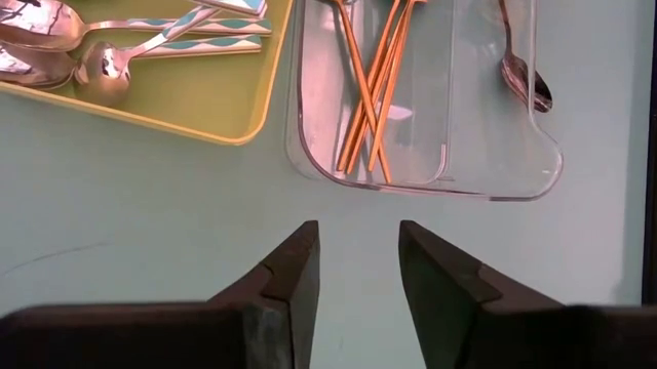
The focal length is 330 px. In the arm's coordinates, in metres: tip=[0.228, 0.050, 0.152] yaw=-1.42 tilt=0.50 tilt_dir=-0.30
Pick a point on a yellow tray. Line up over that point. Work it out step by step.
Yellow tray: at (199, 96)
Spot straight below the gripper: (292, 224)
Gap right in the picture ≈ -0.072 m
Gap up in the picture ≈ 0.094 m
Picture right, in the arm's axes = (cos(yaw), sin(yaw)) = (cos(-1.42), sin(-1.42)) = (0.150, -0.989)
Picture up, in the arm's axes = (-sin(yaw), cos(yaw)) = (0.989, 0.150)
Move = gap right × picture right + gap up × picture up = -0.072 × (0.150, -0.989) + 0.094 × (0.989, 0.150) = (0.082, 0.085) m
Target = tip + move = (0.228, 0.050) + (0.082, 0.085) = (0.310, 0.135) m
Distance to move = √(0.082² + 0.085²) = 0.118 m
Lined up before the move (within 0.02 m)? 0.118 ≥ 0.02, so no
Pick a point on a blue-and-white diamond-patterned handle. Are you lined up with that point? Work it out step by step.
Blue-and-white diamond-patterned handle: at (244, 44)
Spot straight below the gripper: (292, 224)
Gap right in the picture ≈ -0.041 m
Gap up in the picture ≈ 0.132 m
Picture right, in the arm's axes = (cos(yaw), sin(yaw)) = (cos(-1.42), sin(-1.42)) = (0.150, -0.989)
Picture up, in the arm's axes = (-sin(yaw), cos(yaw)) = (0.989, 0.150)
Move = gap right × picture right + gap up × picture up = -0.041 × (0.150, -0.989) + 0.132 × (0.989, 0.150) = (0.124, 0.060) m
Target = tip + move = (0.228, 0.050) + (0.124, 0.060) = (0.352, 0.110) m
Distance to move = √(0.124² + 0.060²) = 0.138 m
Lined up (within 0.02 m)? 0.138 ≥ 0.02, so no
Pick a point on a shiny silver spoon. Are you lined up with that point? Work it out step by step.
Shiny silver spoon: at (514, 66)
Spot straight below the gripper: (292, 224)
Gap right in the picture ≈ 0.227 m
Gap up in the picture ≈ 0.159 m
Picture right, in the arm's axes = (cos(yaw), sin(yaw)) = (cos(-1.42), sin(-1.42)) = (0.150, -0.989)
Picture up, in the arm's axes = (-sin(yaw), cos(yaw)) = (0.989, 0.150)
Move = gap right × picture right + gap up × picture up = 0.227 × (0.150, -0.989) + 0.159 × (0.989, 0.150) = (0.191, -0.201) m
Target = tip + move = (0.228, 0.050) + (0.191, -0.201) = (0.419, -0.151) m
Distance to move = √(0.191² + (-0.201)²) = 0.277 m
Lined up (within 0.02 m)? 0.277 ≥ 0.02, so no
